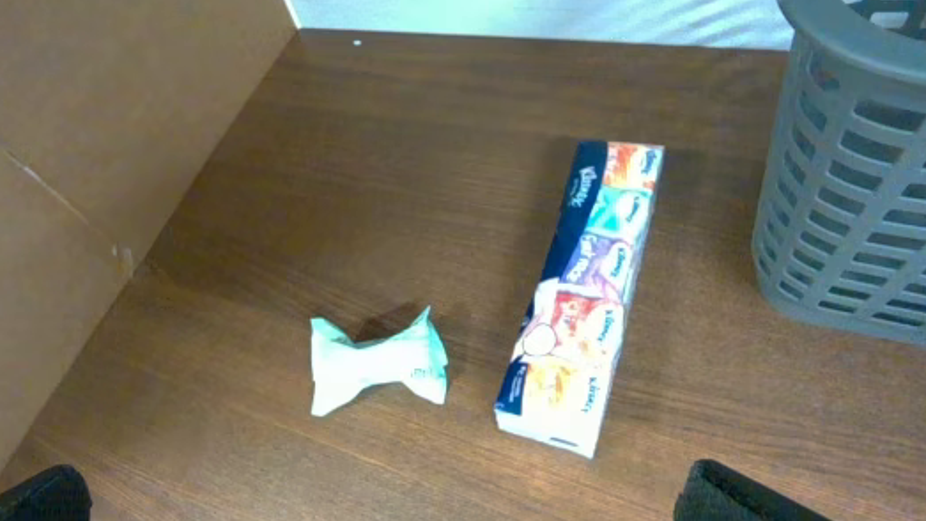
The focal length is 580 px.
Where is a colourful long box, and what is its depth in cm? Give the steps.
Position in the image: (551, 403)
Endpoints: (542, 279), (629, 303)
Apparent size = √((629 − 542)² + (303 − 279)²) = 90 px
Real size ≈ 6.7 cm
Depth = focal length × real size ÷ apparent size = 580 × 6.7 ÷ 90 = 43.2 cm
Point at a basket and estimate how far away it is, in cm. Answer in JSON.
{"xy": [857, 245], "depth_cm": 32.4}
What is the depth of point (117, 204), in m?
0.622
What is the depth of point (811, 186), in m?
0.314
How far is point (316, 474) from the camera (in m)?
0.483
